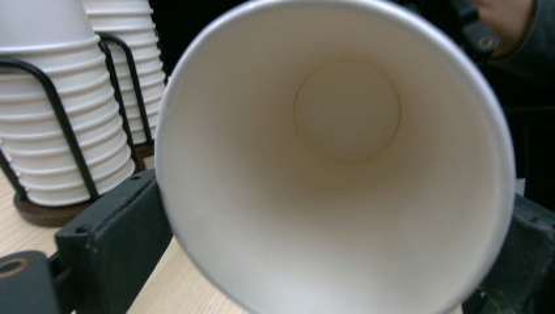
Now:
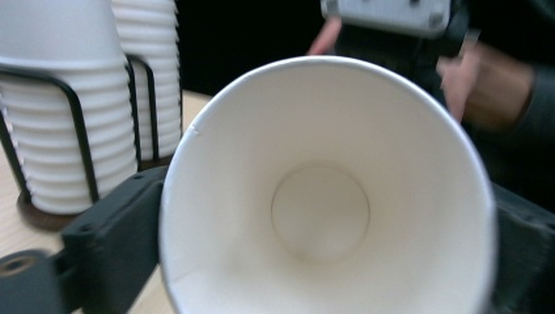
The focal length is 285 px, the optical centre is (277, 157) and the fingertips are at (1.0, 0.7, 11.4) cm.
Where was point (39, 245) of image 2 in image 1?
[42, 240]
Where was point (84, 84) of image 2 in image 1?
[56, 66]
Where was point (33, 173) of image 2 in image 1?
[23, 168]
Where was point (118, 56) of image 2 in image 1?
[88, 33]
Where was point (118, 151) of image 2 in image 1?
[107, 135]
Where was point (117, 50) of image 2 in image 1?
[85, 27]
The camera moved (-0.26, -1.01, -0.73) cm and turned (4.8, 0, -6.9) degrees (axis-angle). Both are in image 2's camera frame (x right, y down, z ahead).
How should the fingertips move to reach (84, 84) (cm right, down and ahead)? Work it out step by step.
Same point in image 1: (56, 66)
Lens distortion: small
Without the rotation = (56, 66) rotated by (-4.8, 0, 6.9) degrees = (73, 67)
Parallax in y = 67 − 84 = -17 px
Pixels from centre = 67 − 157 = -90 px
Depth = (focal length × move down − pixels from centre × move ahead) / parallax = (285 × (-1.01) − (-90) × (-0.73)) / (-17) = (-287.85 − 65.7) / (-17) = -353.55 / (-17) = 20.8 cm
Right of the camera ≈ -14.3 cm
Down from the camera ≈ -5.4 cm
Offset = (right, down, depth) − fingertips = (-14.3, -5.4, 20.8) − (1.0, 0.7, 11.4) = (-15.3, -6.1, 9.4) cm
Between the fingers? no
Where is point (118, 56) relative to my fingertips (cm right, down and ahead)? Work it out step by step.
Same point in image 1: (88, 33)
Lens distortion: small, but the parallax is too slight for a reliable depth
Depth ≈ 22.3 cm
Right of the camera ≈ -12.6 cm
Down from the camera ≈ -7.9 cm
Offset = (right, down, depth) − fingertips = (-12.6, -7.9, 22.3) − (1.0, 0.7, 11.4) = (-13.6, -8.6, 10.9) cm
Between the fingers? no
